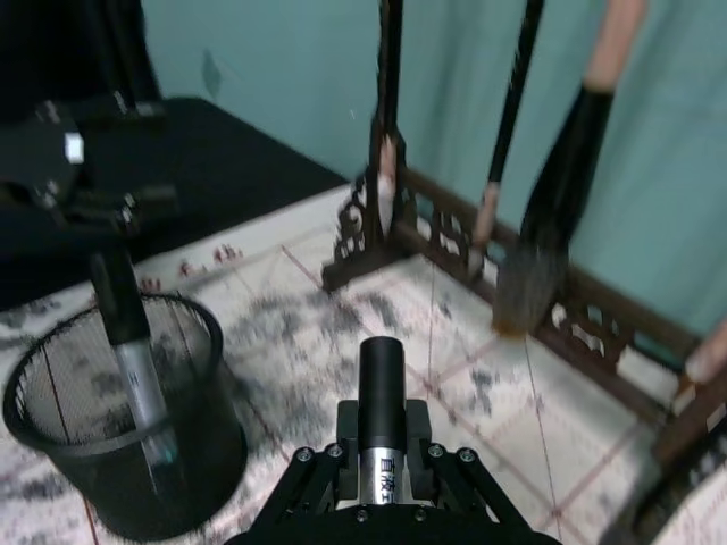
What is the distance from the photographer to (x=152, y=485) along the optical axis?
192 millimetres

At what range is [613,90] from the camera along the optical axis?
6.53 inches

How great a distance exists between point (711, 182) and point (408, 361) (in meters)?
0.21

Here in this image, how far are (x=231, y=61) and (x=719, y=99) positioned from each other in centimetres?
57.3

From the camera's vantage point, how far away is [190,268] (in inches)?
15.36

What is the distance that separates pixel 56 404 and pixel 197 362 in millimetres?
66

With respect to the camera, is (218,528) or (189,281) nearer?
(218,528)

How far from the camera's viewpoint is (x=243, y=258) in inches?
15.75

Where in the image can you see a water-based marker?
(381, 392)

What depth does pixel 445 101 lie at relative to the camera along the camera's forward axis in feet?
1.26

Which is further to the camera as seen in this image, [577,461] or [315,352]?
[315,352]

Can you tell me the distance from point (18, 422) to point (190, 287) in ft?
0.68

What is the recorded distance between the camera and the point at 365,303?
0.36m

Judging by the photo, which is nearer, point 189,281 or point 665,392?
point 665,392

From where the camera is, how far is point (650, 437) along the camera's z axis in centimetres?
26.8

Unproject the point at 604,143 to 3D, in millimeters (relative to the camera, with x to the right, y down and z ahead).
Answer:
(165, -87, 299)

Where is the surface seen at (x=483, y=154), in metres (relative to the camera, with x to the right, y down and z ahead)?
(0.103, -0.099, 0.375)

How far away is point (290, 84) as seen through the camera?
1.776 ft

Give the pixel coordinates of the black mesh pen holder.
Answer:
(119, 436)
